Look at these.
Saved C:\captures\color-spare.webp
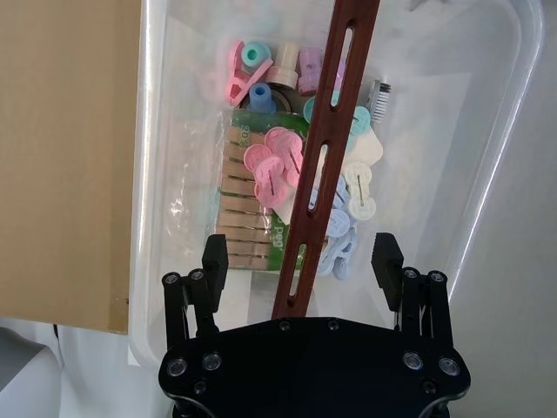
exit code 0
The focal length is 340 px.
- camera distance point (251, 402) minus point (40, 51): -24.7 cm
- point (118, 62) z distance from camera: 34.7 cm
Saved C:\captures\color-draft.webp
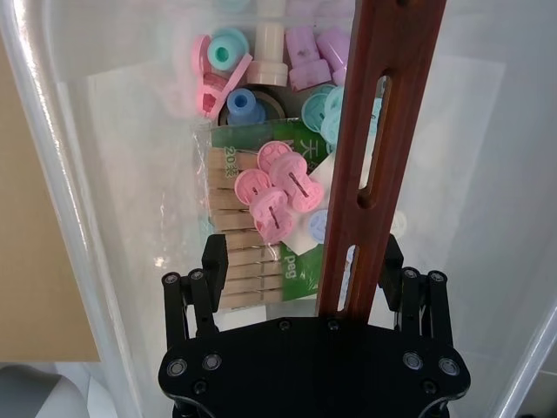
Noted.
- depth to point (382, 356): 11.0 cm
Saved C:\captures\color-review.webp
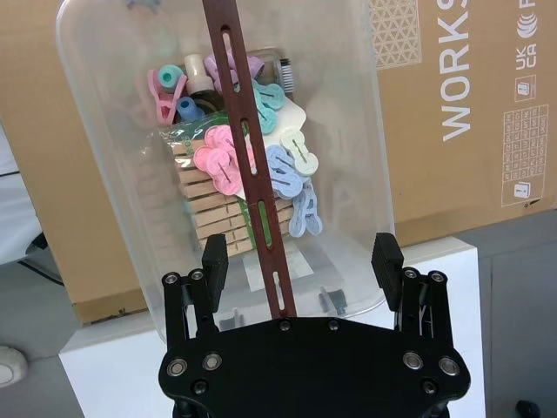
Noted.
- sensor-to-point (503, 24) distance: 39.1 cm
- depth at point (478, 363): 45.1 cm
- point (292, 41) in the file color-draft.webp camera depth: 20.9 cm
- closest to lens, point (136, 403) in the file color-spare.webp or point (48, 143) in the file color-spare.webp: point (48, 143) in the file color-spare.webp
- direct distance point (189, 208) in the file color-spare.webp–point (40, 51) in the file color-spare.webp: 21.8 cm
